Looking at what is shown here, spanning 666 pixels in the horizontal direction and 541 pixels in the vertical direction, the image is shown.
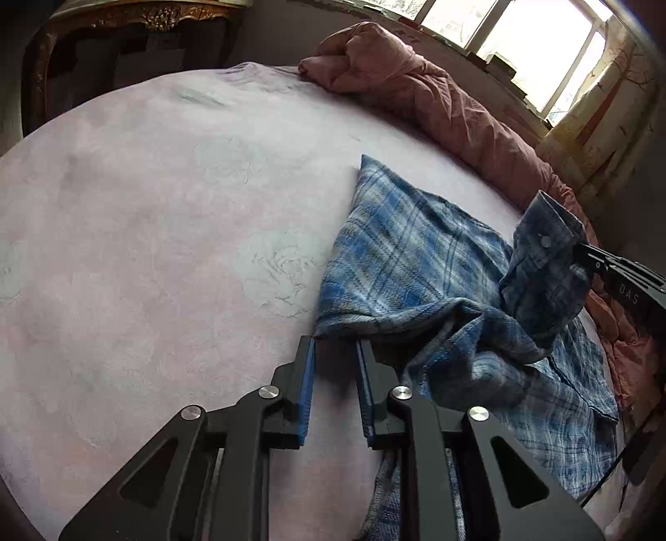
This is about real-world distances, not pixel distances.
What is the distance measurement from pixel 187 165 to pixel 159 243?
0.281 ft

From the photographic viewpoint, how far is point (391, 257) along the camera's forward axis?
17.6cm

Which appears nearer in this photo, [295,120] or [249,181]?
[249,181]

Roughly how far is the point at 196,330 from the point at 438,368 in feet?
0.397

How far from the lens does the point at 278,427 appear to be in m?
0.065

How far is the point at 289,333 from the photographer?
0.406ft

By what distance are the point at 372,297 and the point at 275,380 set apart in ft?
0.258

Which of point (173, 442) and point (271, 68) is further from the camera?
point (271, 68)

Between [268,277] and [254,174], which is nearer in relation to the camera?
[268,277]

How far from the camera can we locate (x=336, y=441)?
9.9 centimetres

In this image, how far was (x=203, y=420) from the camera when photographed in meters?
0.060

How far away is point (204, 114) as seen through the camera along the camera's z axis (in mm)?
227

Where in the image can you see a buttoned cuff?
[545,249]

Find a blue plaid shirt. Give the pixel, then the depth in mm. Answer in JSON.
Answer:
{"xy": [416, 258], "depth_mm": 190}

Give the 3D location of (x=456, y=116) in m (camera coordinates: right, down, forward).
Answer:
(0.348, -0.449, 0.539)

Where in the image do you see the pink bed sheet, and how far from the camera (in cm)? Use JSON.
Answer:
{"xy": [145, 207], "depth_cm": 12.8}

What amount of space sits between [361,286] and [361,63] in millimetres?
609

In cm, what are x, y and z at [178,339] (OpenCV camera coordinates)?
(-6.8, 2.7, 9.8)

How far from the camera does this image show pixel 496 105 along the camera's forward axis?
2.219 feet

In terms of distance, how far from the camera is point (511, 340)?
0.458ft
